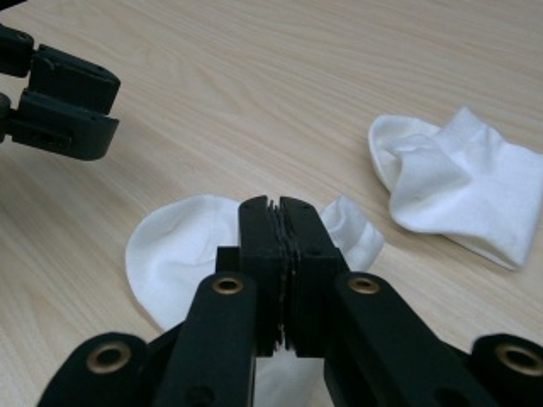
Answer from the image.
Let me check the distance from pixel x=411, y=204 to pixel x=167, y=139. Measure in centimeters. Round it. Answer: 16 centimeters
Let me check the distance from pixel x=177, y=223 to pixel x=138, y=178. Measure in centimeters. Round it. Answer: 5 centimeters
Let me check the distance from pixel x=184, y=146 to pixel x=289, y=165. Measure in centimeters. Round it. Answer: 7 centimeters
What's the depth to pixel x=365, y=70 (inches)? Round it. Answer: 12 inches
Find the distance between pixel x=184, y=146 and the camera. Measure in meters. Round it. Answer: 0.24 meters
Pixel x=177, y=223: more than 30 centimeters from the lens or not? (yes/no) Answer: no
